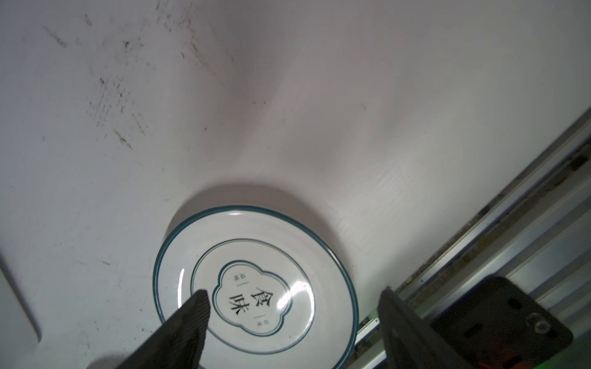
(1) What depth would a depth sensor at the camera report for the spot at pixel 524,105? A rough figure will do. Spell it out.
Solution: Thirteen centimetres
(2) What depth would a depth sensor at the camera report for the spot at pixel 168,223? A rough figure will do. Spell it out.
Solution: Nineteen centimetres
(3) What depth would a depth sensor at the camera report for the spot at pixel 282,73? A rough figure will do. Spell it out.
Solution: Fifteen centimetres
(4) What depth would a depth sensor at the camera report for the spot at pixel 251,25? A rough figure will do. Spell it out.
Solution: Fourteen centimetres
(5) What depth would a depth sensor at the camera report for the spot at pixel 394,97? A rough figure will do. Spell it out.
Solution: Fourteen centimetres
(6) What depth would a depth sensor at the camera report for the spot at pixel 79,56? A rough figure will do. Spell it out.
Solution: Seventeen centimetres
(7) Let me know the depth of the spot at pixel 279,77. A rough figure will do. Spell it out.
Solution: Fifteen centimetres
